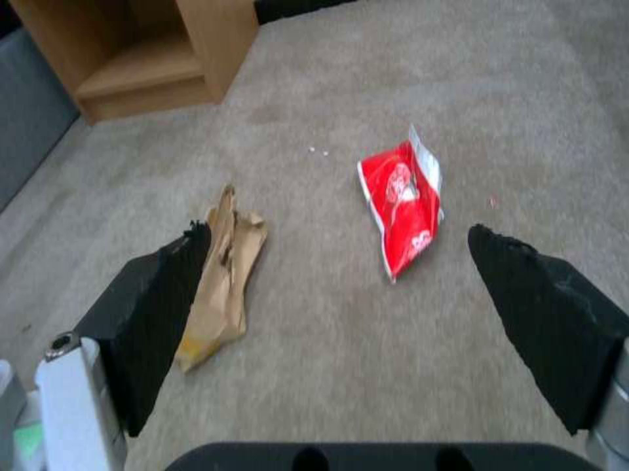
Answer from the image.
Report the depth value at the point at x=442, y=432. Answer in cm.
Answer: 28.4 centimeters
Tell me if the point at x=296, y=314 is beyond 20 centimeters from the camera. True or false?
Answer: True
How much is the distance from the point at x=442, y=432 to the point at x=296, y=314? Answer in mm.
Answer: 181 millimeters
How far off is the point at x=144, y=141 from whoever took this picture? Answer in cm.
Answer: 71.9 centimeters
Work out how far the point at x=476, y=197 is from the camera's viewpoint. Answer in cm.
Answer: 41.4 centimeters
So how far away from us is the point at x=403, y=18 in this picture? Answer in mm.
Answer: 739 millimeters
